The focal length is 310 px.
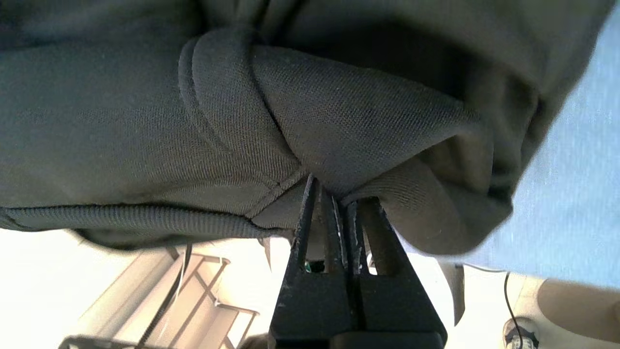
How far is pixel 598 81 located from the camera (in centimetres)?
16.3

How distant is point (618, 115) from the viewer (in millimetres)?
171

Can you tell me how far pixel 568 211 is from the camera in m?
0.212

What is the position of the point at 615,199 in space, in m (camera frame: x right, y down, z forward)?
(0.197, 0.014, 0.198)

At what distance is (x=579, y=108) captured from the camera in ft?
0.568

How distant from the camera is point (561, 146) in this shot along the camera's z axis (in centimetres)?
18.8

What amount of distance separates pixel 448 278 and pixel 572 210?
63.8 centimetres

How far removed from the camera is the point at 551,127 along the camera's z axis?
0.182 metres

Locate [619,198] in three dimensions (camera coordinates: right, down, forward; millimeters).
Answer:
(199, 13, 197)

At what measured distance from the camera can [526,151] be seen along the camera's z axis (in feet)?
0.623

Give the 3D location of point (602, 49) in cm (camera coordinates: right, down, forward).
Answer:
(14.6, -6.4, 15.3)

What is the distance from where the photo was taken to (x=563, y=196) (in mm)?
207

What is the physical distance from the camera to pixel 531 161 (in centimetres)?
19.9
